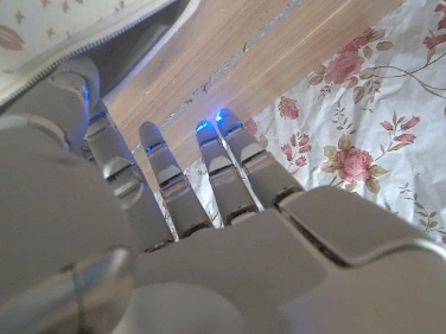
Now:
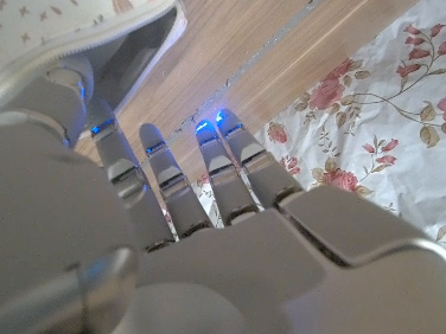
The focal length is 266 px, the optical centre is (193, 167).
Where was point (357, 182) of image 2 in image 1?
[372, 162]
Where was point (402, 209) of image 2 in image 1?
[418, 189]
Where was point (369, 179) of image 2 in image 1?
[385, 158]
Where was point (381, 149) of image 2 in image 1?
[400, 127]
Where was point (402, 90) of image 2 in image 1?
[428, 63]
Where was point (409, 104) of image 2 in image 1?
[435, 78]
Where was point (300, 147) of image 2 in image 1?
[312, 124]
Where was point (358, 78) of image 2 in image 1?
[380, 50]
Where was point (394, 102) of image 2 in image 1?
[418, 76]
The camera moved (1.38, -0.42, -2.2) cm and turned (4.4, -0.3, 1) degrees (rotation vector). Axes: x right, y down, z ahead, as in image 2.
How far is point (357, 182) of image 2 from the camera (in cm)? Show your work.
In image 1: (372, 162)
Lens distortion: small
Without the rotation = (372, 162) rotated by (-4.4, 0.3, -1) degrees = (374, 179)
Shift in x = 374 - 357 = 17 px
Pixels from centre = 374 - 193 = 181 px
Depth = (focal length * move right - pixels from centre * move ahead) / shift = (266 * 1.38 - 181 * (-2.2)) / 17 = (367.08 - (-398.2)) / 17 = 765.28 / 17 = 45.0 cm
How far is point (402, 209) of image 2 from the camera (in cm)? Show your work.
In image 1: (418, 189)
Lens distortion: small
Without the rotation = (418, 189) rotated by (-4.4, 0.3, -1) degrees = (423, 206)
Shift in x = 423 - 402 = 21 px
Pixels from centre = 423 - 193 = 230 px
Depth = (focal length * move right - pixels from centre * move ahead) / shift = (266 * 1.38 - 230 * (-2.2)) / 21 = (367.08 - (-506)) / 21 = 873.08 / 21 = 41.6 cm
